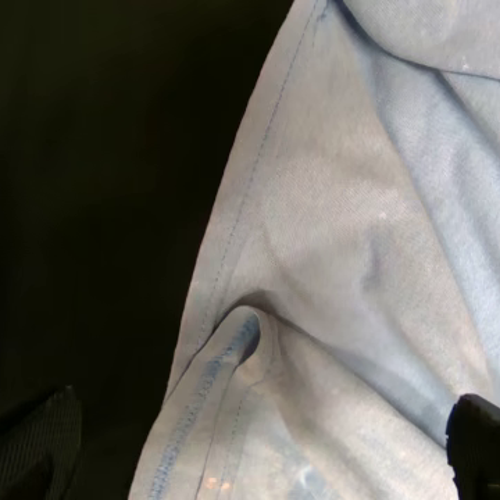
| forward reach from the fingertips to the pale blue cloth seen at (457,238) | 4 in |
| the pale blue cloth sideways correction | right by 3 in |
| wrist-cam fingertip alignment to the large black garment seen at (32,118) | left by 3 in, then up by 2 in |
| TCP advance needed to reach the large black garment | 4 in |
